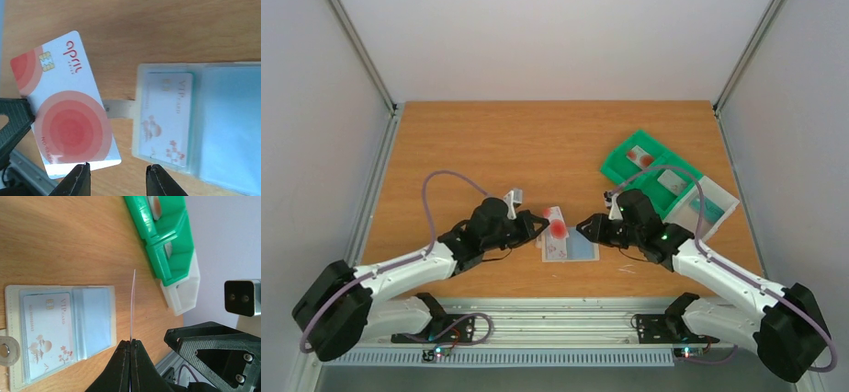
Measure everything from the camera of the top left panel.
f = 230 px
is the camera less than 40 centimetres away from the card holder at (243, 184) yep
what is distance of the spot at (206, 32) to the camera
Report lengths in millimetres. 201 millimetres
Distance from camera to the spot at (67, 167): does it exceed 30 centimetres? nope
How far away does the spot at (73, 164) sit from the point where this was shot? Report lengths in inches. 5.5 inches
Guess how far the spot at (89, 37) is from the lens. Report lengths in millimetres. 316 millimetres
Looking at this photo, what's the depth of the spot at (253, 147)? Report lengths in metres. 0.171 metres
